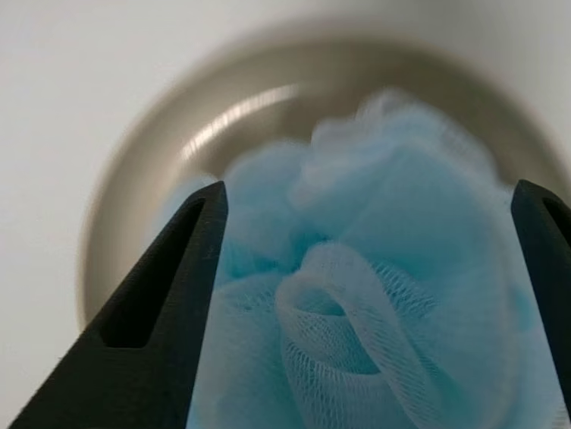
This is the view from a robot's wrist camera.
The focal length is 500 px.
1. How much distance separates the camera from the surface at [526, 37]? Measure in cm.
Around 22.4 cm
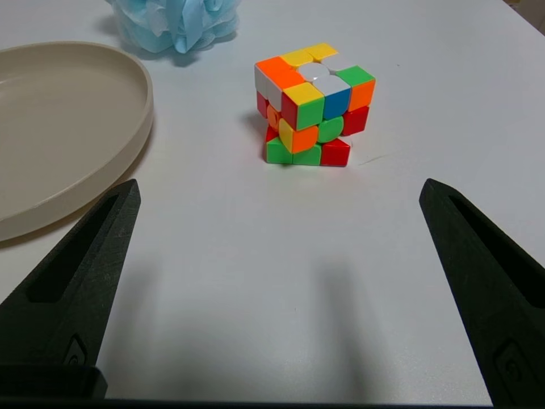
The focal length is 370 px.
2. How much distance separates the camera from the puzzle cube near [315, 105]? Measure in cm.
Around 22.3 cm
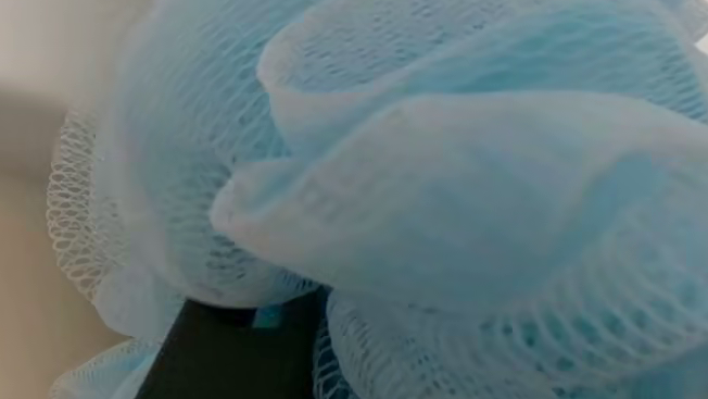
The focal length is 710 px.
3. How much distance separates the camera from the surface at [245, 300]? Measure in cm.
Around 9.6 cm
